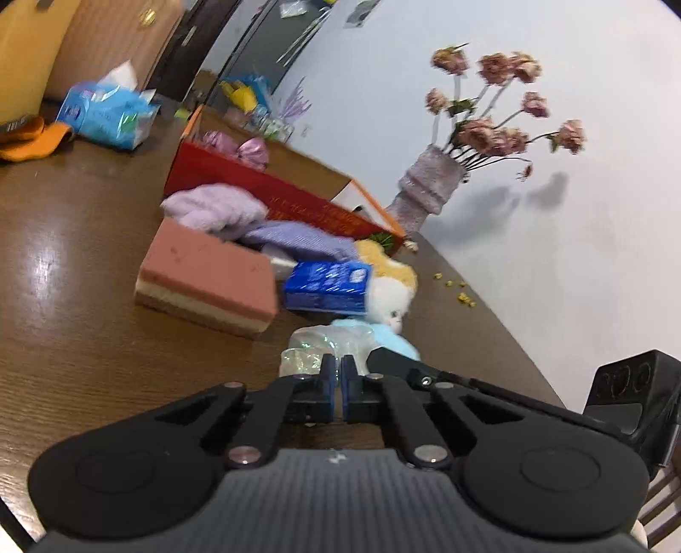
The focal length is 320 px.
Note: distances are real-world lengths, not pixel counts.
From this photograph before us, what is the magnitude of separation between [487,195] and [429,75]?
2.342 feet

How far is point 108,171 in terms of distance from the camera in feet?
0.901

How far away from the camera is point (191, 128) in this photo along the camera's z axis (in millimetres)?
318

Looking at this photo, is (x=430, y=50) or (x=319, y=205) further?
(x=430, y=50)

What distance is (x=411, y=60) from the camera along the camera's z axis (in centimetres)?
125.4

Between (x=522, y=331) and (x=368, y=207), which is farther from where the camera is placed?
(x=522, y=331)

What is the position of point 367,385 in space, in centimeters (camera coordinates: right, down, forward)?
(1.0, 3.5, 10.5)

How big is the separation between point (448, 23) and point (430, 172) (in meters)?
1.092

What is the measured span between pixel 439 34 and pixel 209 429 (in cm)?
170.3

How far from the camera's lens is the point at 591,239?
60.0 cm

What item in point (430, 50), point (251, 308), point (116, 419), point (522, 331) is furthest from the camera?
point (430, 50)

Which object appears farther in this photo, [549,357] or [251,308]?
[549,357]

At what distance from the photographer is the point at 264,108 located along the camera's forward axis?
2.179 m

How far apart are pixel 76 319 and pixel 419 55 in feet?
5.388

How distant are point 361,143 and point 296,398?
4.966 feet

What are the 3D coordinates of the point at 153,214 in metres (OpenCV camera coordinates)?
(-0.185, -0.069, 0.272)

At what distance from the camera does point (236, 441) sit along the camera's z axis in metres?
0.062

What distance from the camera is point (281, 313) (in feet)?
0.911

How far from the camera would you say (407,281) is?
0.371 m

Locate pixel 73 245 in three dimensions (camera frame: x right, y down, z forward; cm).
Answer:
(-20.4, -3.0, 17.9)

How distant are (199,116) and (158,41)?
0.165m

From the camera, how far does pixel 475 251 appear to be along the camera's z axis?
87.2 cm

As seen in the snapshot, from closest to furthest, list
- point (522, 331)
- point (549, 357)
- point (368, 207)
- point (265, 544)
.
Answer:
point (265, 544), point (368, 207), point (549, 357), point (522, 331)
